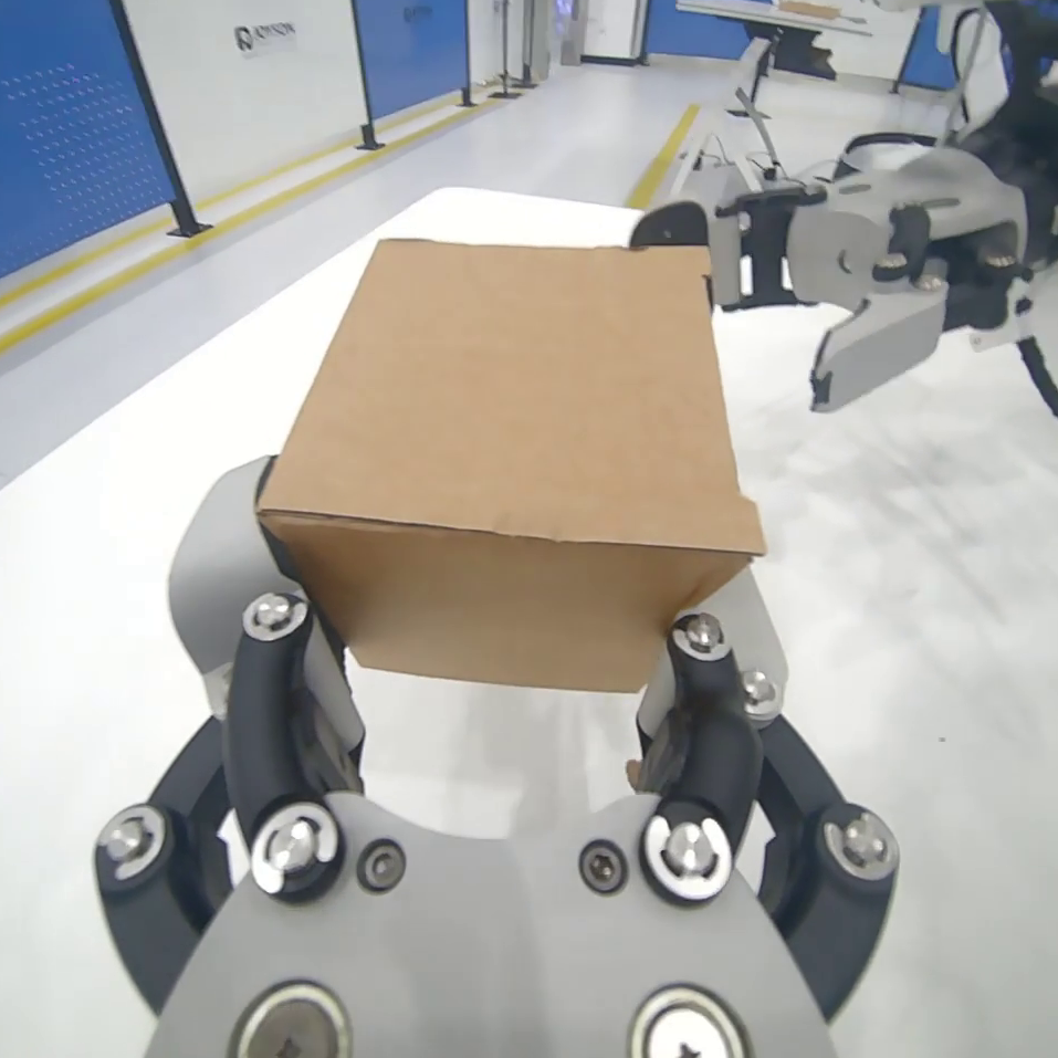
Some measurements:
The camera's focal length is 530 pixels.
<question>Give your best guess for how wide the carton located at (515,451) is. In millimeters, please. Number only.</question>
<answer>77</answer>
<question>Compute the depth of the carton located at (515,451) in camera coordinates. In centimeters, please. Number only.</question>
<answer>8.9</answer>
